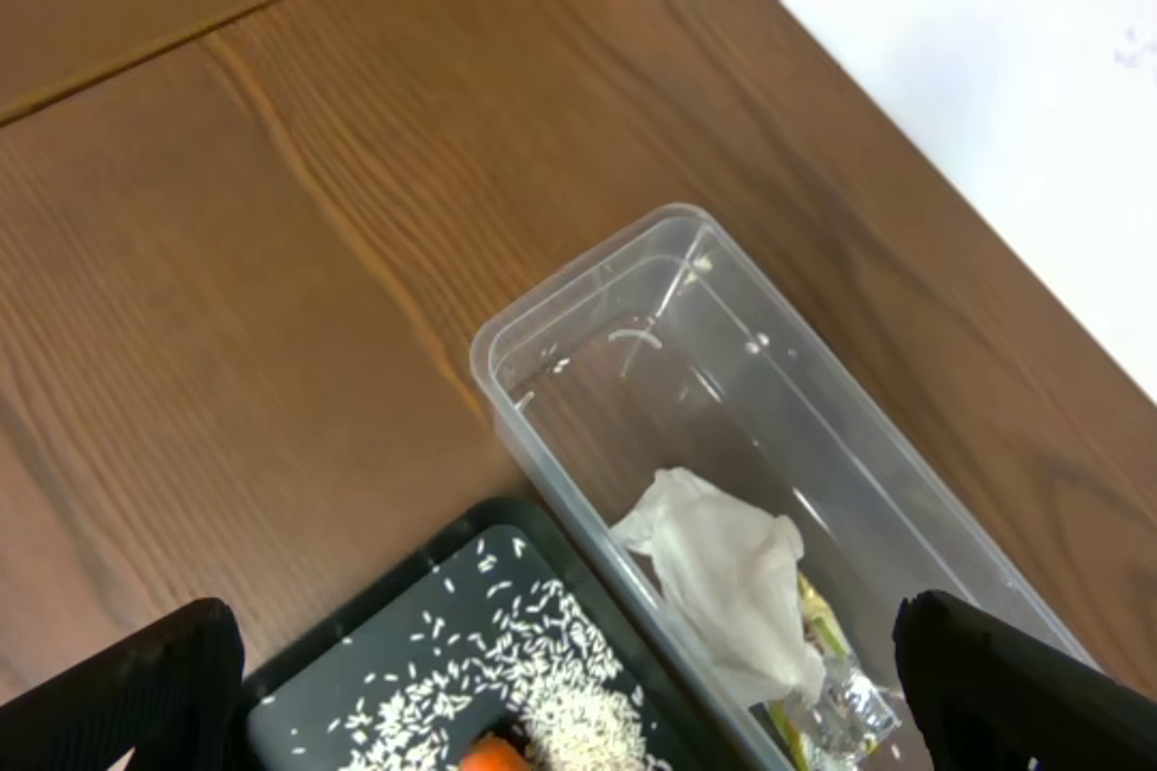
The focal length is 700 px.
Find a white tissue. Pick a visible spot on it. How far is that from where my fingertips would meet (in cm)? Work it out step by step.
Where the fingertips would meet: at (564, 631), depth ≈ 9.5 cm
White tissue: at (725, 549), depth ≈ 34.5 cm
Forward = object depth - fingertip depth = 34.5 - 9.5 = 25.0 cm
Right of the fingertips ≈ 7.7 cm
Down from the fingertips ≈ 4.7 cm
Straight-line distance = √(forward² + right² + down²) = √(25.0² + 7.7² + 4.7²) = 26.6 cm
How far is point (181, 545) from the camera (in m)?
0.339
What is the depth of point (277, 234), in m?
0.392
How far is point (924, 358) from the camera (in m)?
0.430
